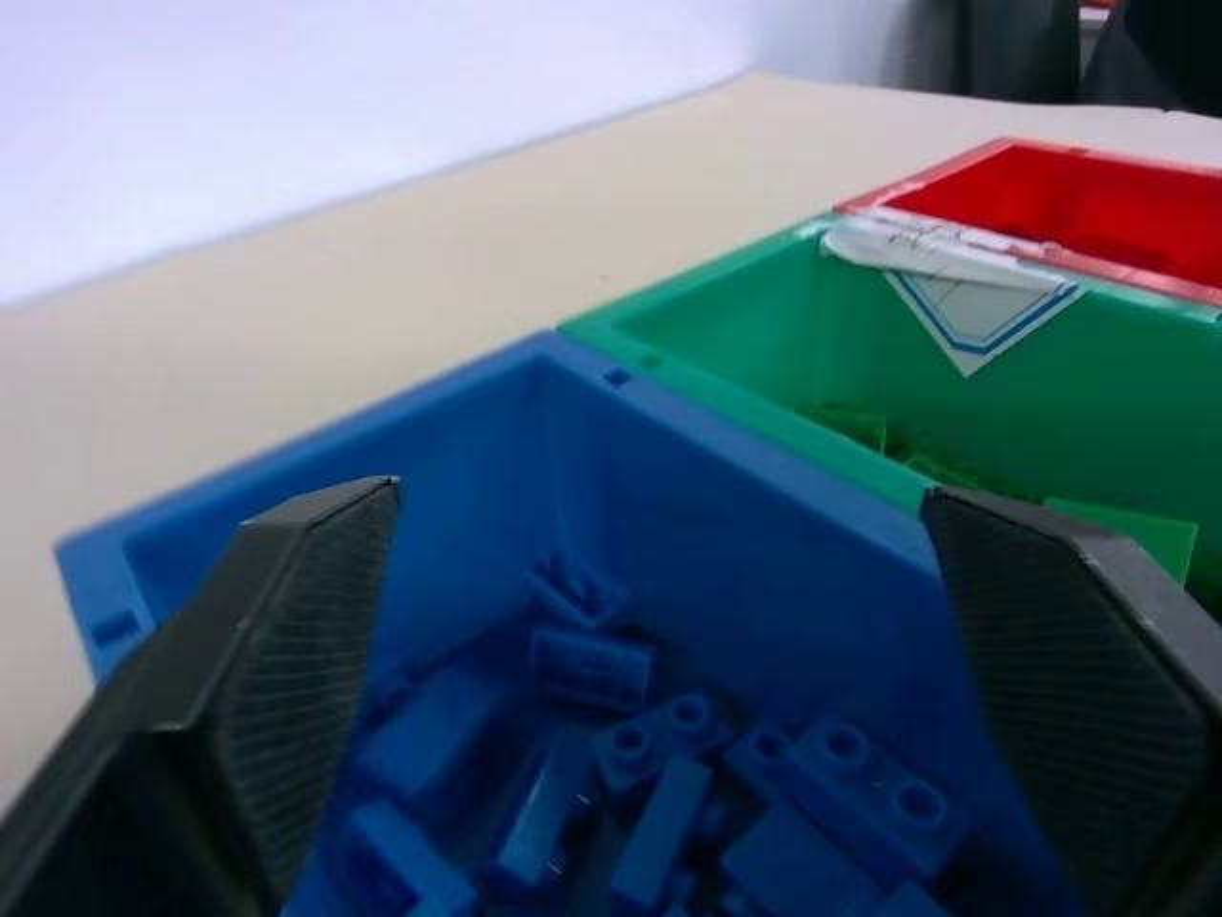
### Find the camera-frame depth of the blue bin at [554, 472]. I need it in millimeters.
That's 207 mm.

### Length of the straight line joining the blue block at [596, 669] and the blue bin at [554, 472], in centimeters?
Close to 5.3 cm.

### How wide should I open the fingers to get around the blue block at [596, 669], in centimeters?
That'd be about 1.8 cm.

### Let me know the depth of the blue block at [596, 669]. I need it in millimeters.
The camera is 193 mm from the blue block at [596, 669].

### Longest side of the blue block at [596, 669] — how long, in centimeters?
That's around 3.2 cm.

